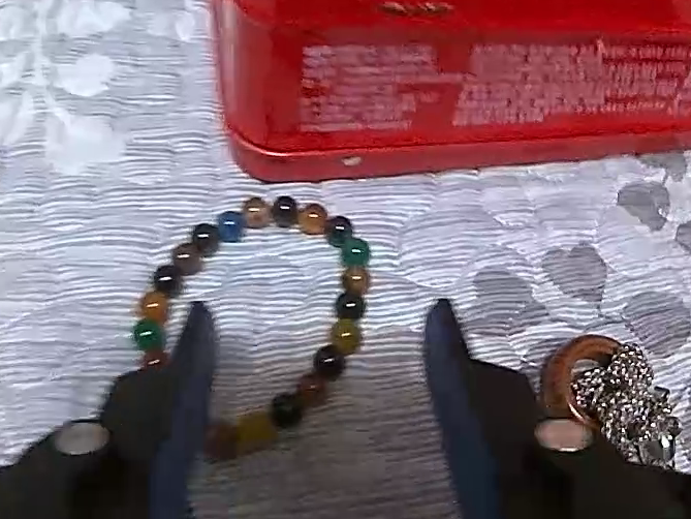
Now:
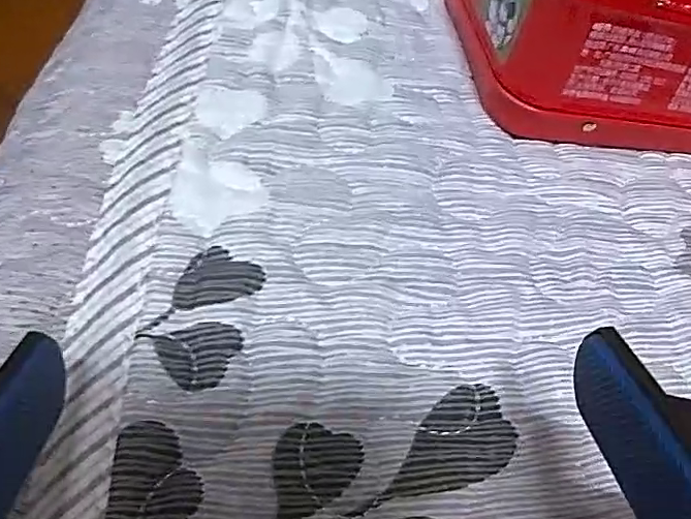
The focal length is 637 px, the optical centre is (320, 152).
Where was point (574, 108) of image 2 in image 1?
[321, 143]
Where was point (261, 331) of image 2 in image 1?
out of view
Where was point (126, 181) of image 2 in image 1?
out of view
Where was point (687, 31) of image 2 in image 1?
[447, 34]
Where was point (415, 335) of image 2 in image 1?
hidden
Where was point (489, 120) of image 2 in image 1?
[235, 167]
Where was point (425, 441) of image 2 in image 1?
out of view
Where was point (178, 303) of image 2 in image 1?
out of view
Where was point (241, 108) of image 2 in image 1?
out of view
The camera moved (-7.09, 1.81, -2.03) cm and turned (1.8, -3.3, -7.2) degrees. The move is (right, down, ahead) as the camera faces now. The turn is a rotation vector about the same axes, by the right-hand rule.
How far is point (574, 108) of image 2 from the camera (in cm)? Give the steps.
In image 1: (321, 143)
Lens distortion: too large to triangulate
Depth ≈ 19.2 cm
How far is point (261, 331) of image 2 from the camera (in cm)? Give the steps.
In image 1: out of view, so can't triangulate
Depth ≈ 13.9 cm
